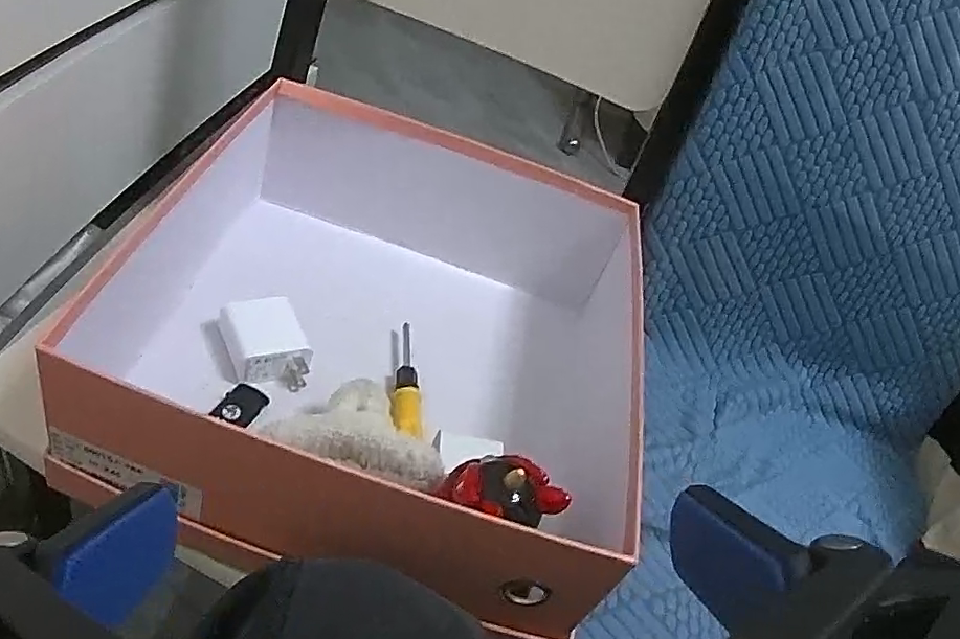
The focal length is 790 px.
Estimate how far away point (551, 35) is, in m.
0.573
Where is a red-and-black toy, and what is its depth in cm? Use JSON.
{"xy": [506, 484], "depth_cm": 41.4}
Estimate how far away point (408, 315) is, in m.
0.618
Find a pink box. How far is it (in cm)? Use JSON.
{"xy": [321, 479], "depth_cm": 35.5}
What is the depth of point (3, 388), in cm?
47.0
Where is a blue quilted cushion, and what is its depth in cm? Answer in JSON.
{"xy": [877, 199], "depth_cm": 54.9}
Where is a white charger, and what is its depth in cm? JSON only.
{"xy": [265, 340], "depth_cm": 52.5}
